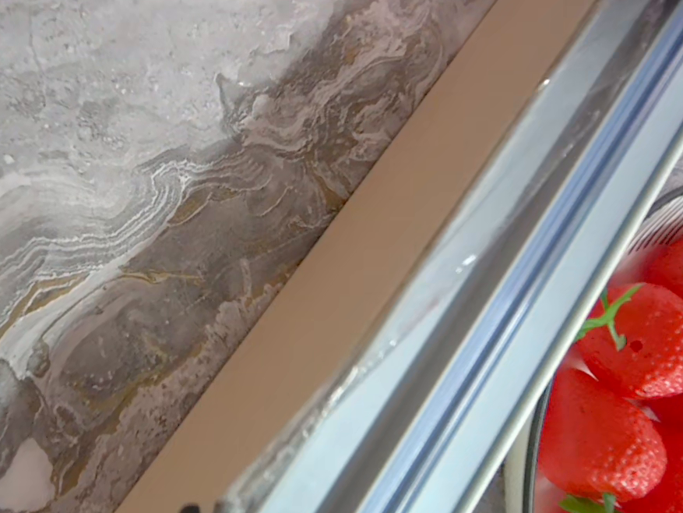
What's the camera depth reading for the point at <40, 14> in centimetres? The distance from the camera to the point at <40, 14> is 13.8 centimeters.
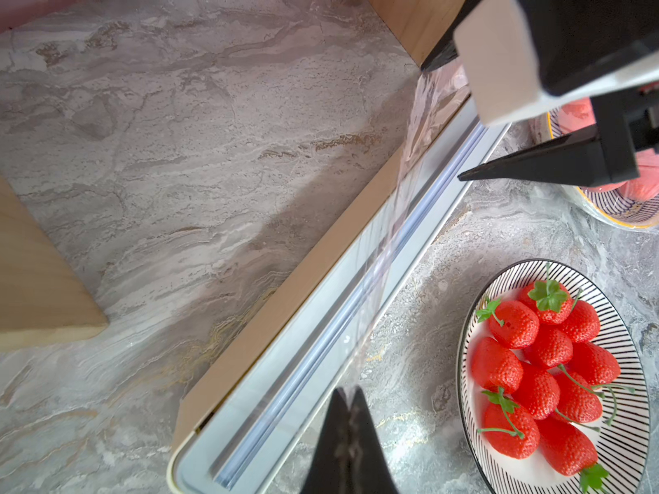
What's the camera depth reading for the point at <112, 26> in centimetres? The distance from the camera to the point at <112, 26> is 25.2 centimeters.
